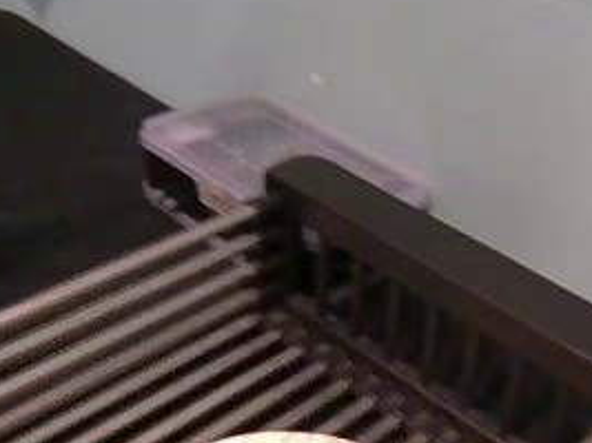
Q1. What is the depth value of point <1, 27> (m)?
A1. 0.821 m

Q2. What is the depth value of point <588, 43> (m)?
A2. 0.384 m

Q3. Now find how far point <216, 111> is from point <588, 43>. Measure in m.
A3. 0.254 m

